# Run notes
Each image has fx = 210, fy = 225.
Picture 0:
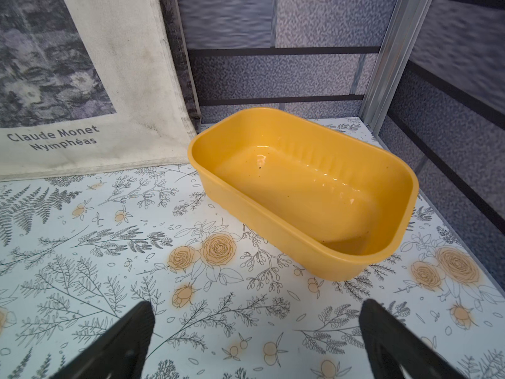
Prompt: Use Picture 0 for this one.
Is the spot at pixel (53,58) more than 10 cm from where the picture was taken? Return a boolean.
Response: true

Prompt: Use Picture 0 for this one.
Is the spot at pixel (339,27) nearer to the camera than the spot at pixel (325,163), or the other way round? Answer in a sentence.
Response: The spot at pixel (325,163) is nearer the lens.

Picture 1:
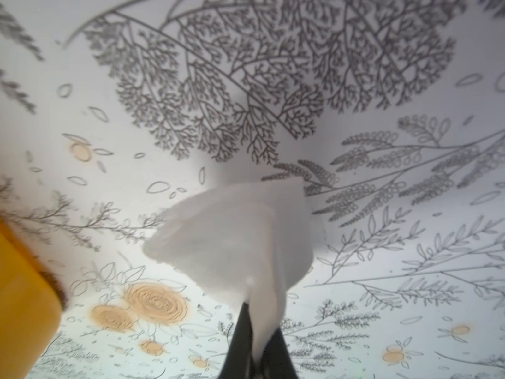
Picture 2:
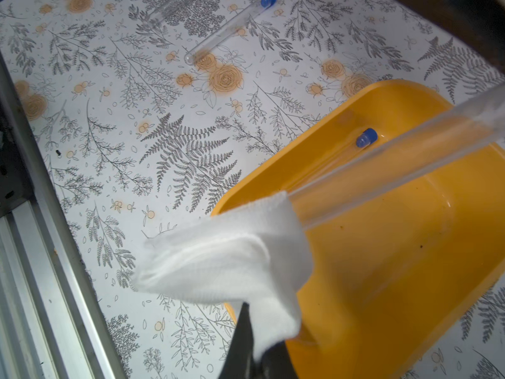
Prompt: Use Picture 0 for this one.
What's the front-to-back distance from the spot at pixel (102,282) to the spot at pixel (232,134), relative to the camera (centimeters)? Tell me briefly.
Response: Close to 10.6 cm.

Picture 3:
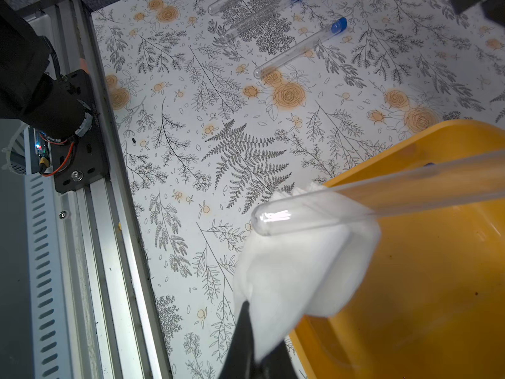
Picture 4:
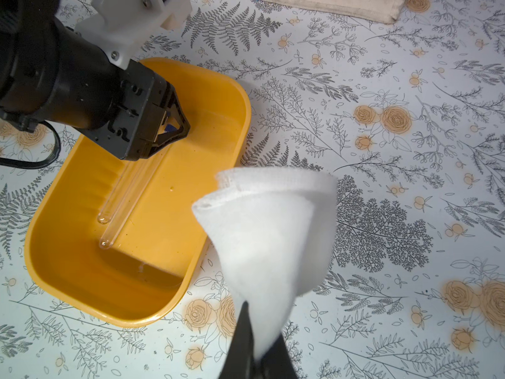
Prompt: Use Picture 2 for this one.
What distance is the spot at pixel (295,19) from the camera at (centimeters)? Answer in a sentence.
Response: It's 30.6 cm away.

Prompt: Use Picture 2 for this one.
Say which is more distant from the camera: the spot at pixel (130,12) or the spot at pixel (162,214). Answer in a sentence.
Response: The spot at pixel (130,12) is further.

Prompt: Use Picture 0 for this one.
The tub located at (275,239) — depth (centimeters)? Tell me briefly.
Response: 22.1 cm, roughly.

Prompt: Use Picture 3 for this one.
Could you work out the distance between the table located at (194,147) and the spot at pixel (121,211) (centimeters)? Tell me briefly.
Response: Looks like 12.2 cm.

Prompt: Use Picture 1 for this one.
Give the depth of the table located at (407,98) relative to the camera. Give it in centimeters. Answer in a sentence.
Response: Its depth is about 6.7 cm.

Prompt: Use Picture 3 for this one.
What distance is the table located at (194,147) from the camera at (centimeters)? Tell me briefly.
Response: Close to 29.2 cm.

